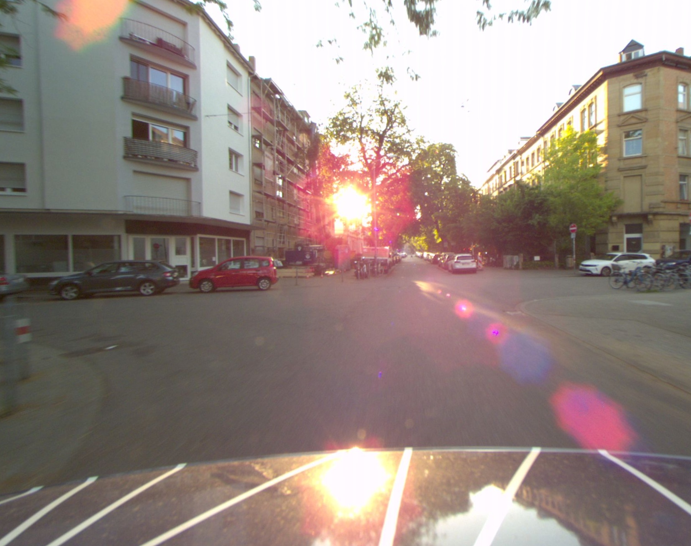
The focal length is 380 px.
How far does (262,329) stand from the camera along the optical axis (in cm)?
906

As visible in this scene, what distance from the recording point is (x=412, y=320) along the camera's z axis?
936 cm

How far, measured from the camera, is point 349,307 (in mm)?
11760

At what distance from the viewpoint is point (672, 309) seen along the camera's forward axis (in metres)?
8.91

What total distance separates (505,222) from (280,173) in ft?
60.5

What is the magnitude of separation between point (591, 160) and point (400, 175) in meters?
16.7

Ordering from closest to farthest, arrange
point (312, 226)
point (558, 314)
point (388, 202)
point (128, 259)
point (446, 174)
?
1. point (558, 314)
2. point (128, 259)
3. point (388, 202)
4. point (312, 226)
5. point (446, 174)

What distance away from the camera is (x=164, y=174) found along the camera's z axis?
2070 centimetres

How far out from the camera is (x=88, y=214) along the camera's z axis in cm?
1925

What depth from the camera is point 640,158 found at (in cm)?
2402

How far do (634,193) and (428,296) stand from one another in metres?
22.5

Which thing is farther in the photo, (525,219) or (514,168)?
(514,168)

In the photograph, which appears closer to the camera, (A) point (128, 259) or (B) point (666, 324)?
(B) point (666, 324)

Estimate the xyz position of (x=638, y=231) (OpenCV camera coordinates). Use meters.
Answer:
(21.80, -3.07, 24.78)

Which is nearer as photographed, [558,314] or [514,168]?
[558,314]

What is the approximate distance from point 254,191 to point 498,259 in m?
22.9

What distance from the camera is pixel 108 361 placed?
7197 millimetres

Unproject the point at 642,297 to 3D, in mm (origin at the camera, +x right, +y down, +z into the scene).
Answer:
(10585, 880, 11902)

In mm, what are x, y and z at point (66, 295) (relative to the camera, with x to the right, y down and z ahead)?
(-10139, 788, 16144)

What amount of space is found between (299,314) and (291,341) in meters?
3.09

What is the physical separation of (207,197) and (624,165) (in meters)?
28.5

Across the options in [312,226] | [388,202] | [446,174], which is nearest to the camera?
[388,202]

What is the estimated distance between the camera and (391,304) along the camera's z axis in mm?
12133
